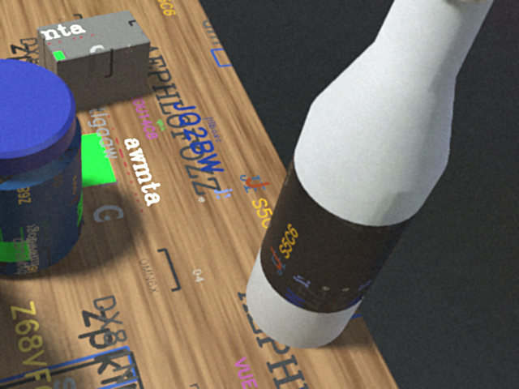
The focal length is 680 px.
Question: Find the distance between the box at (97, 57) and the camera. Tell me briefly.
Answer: 41.1 cm from the camera.

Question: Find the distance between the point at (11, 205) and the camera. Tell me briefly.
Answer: 30.6 cm from the camera.

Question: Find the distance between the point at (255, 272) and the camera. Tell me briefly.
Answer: 35.8 cm from the camera.

